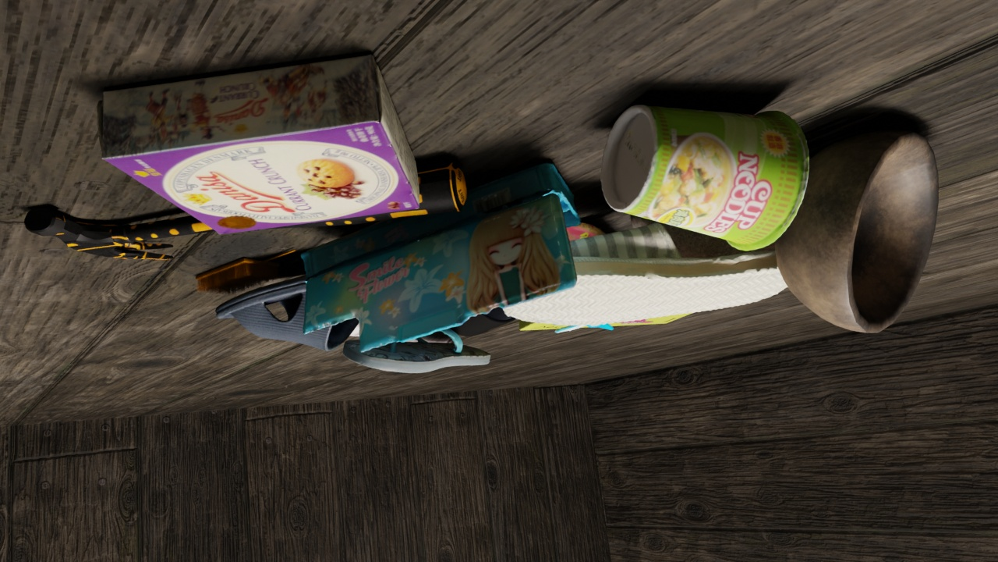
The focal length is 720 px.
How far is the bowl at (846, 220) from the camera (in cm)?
59.0
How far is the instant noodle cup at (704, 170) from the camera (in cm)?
48.7
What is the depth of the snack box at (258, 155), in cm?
43.5
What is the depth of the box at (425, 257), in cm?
57.7
